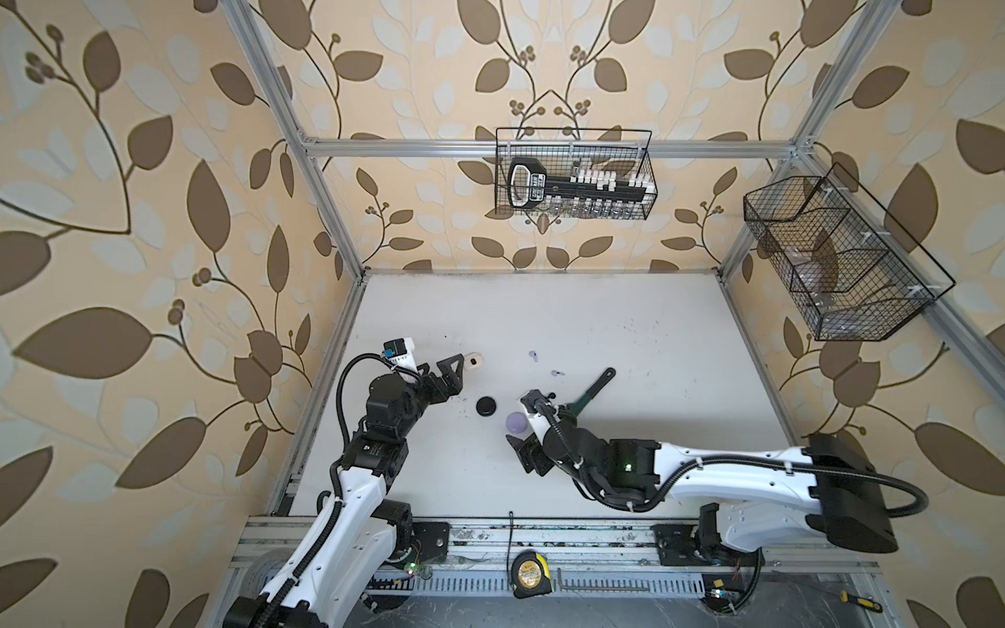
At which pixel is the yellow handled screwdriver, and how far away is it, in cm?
(845, 597), 68.8 cm
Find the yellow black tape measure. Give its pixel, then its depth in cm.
(531, 575), 69.0 cm
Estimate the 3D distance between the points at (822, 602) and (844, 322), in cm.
50.6
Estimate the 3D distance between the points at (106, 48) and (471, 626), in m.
1.038
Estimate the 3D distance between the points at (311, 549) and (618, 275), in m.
1.025
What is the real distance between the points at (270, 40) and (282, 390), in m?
0.741
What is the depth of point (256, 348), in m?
0.791
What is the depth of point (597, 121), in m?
0.895
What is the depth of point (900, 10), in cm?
70.5
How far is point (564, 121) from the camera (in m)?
0.896
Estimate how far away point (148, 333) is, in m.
0.572
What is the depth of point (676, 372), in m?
0.997
